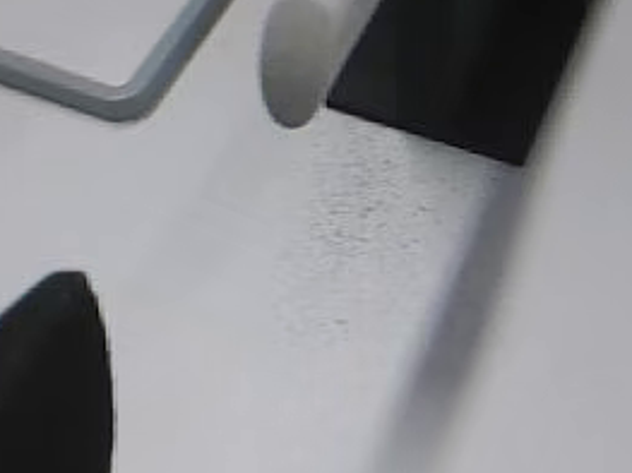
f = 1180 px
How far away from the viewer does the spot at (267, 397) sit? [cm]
I'd estimate 36.6 centimetres.

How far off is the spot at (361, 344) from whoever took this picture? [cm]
37.3 centimetres.

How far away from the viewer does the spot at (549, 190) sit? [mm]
It's about 396 millimetres away.

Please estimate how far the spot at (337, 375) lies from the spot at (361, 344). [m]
It comes to 0.012 metres.

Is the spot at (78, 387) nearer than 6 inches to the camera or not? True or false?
True.

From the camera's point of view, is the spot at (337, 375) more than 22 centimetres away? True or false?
True.

